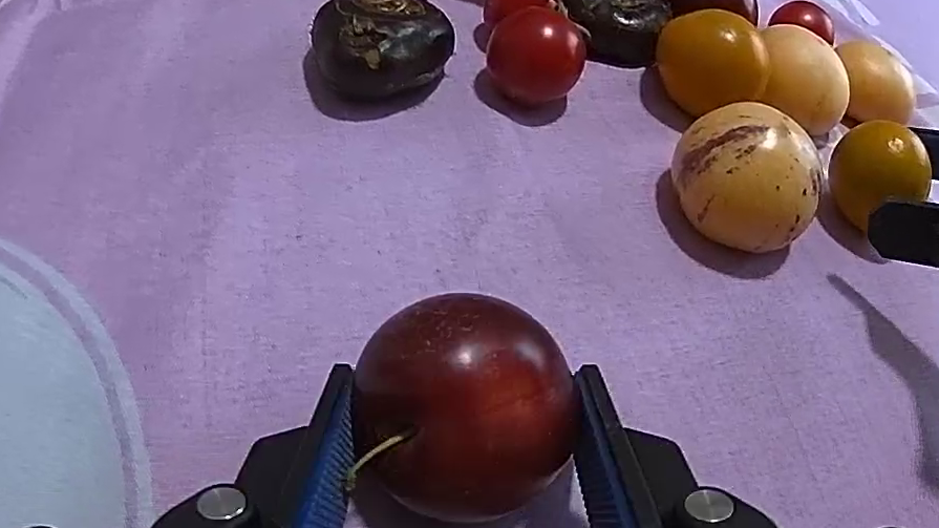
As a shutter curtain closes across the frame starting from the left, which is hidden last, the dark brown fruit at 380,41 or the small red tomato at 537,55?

the small red tomato

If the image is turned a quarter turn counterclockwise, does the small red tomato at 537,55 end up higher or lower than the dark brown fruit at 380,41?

higher

